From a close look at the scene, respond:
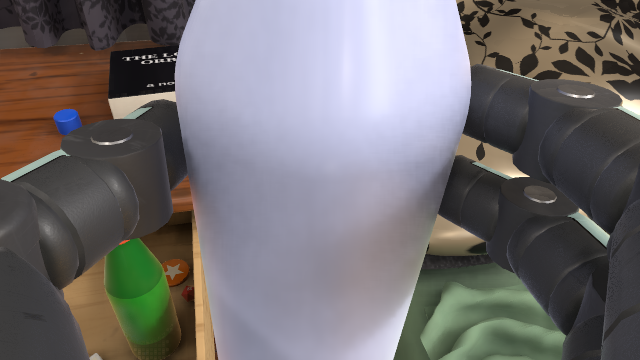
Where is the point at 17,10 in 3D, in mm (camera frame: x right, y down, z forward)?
(-423, -237, 675)

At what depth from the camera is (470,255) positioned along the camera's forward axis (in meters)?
0.499

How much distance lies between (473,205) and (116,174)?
98 mm

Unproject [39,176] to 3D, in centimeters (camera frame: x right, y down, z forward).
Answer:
(-5.9, -0.1, 10.2)

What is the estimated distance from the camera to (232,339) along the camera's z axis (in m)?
0.168

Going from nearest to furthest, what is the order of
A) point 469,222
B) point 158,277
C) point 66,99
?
point 469,222, point 158,277, point 66,99

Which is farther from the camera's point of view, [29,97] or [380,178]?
[29,97]

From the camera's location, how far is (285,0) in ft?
0.308

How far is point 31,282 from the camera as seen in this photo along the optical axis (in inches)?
3.06

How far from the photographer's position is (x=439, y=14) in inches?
4.08

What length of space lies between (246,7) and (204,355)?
0.409m

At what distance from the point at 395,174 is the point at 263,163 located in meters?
0.030

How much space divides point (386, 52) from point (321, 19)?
0.58 inches

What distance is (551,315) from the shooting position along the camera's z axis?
0.382ft

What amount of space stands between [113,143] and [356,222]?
2.46 inches

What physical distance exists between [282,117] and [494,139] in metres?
0.065

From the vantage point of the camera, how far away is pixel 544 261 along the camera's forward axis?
119mm

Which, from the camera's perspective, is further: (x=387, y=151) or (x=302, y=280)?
(x=302, y=280)

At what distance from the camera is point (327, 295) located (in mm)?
134

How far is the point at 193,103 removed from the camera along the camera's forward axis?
0.365 ft

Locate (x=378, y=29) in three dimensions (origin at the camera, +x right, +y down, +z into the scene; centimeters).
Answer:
(1.2, -3.0, 9.6)

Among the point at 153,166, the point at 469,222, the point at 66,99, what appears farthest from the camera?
the point at 66,99

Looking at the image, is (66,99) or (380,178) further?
(66,99)
